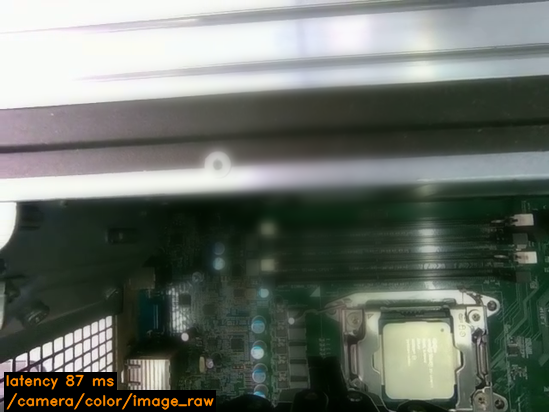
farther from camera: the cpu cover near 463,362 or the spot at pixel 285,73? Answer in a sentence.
I think the spot at pixel 285,73.
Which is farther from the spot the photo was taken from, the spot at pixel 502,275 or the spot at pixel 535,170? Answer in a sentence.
My answer is the spot at pixel 502,275.
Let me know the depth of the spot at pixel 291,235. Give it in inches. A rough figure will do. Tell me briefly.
8 in or so.
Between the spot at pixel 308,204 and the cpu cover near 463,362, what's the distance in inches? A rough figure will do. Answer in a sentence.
It comes to 5 in.
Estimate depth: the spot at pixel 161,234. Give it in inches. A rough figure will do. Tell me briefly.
About 7 in from the camera.
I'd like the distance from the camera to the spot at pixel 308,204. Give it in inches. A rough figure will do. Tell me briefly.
Depth: 8 in.
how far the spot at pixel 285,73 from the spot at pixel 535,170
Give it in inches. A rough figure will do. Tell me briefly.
About 8 in.
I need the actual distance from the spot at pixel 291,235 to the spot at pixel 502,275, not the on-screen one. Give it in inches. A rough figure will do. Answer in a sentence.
I'd say 5 in.
